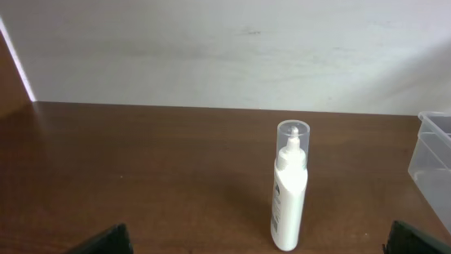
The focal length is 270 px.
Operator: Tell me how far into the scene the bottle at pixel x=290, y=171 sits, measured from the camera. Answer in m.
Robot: Its depth is about 0.245 meters.
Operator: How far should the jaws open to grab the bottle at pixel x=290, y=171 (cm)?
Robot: About 2.9 centimeters, judging by the image.
